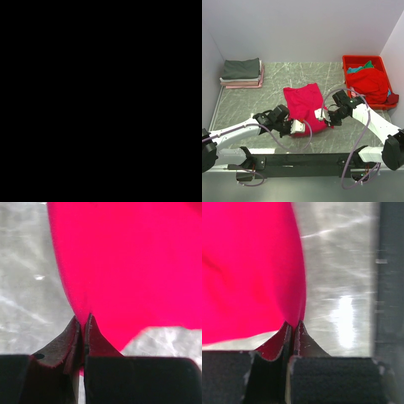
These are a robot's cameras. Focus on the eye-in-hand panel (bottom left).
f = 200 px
Report the depth value at the cloth @ (147, 251).
[1] 0.128 m
[2] 0.215 m
[2]
Relative to the camera, is point (142, 343) farther off than point (53, 348)?
[1] No
[2] Yes
[2]
Tell me how far into the scene point (112, 261) sits, measured from the camera.
[1] 0.113 m
[2] 0.059 m
[3] 0.217 m
[4] 0.415 m
[3]
camera to point (108, 288) distance pls
[1] 0.227 m
[2] 0.143 m
[1]
Point (53, 348) from point (12, 347), distance?
[1] 0.193 m
[2] 0.452 m
[3] 0.295 m
[4] 0.693 m
[1]
